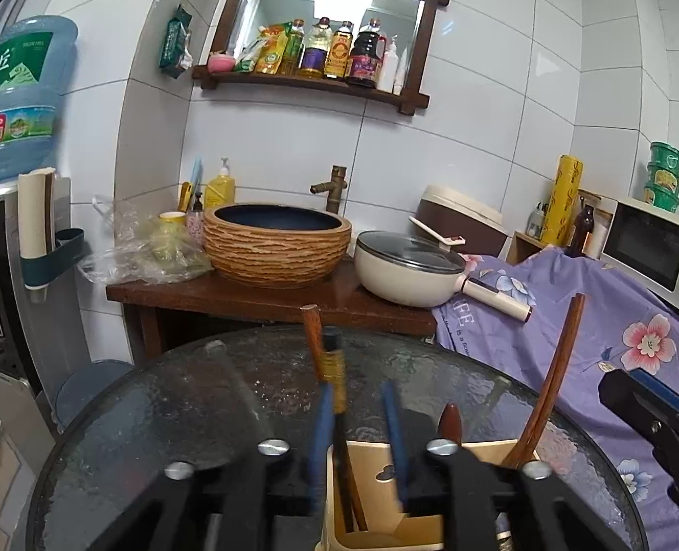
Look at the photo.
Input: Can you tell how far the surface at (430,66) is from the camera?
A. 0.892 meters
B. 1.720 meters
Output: A. 0.892 meters
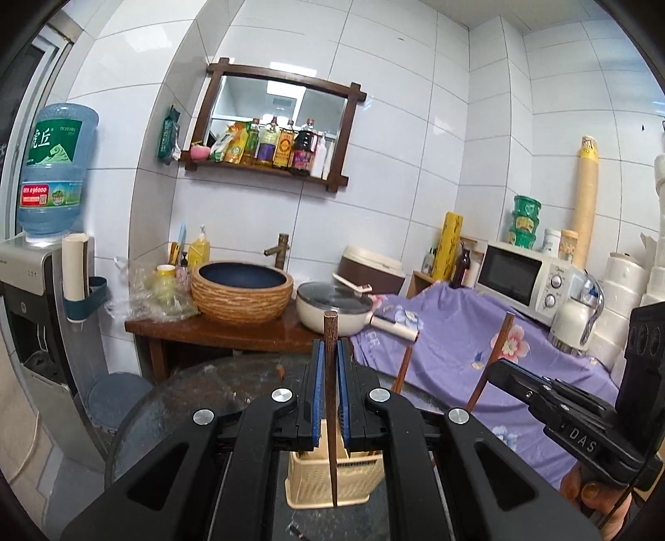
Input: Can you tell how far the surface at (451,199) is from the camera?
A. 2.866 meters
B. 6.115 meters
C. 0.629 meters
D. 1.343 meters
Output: D. 1.343 meters
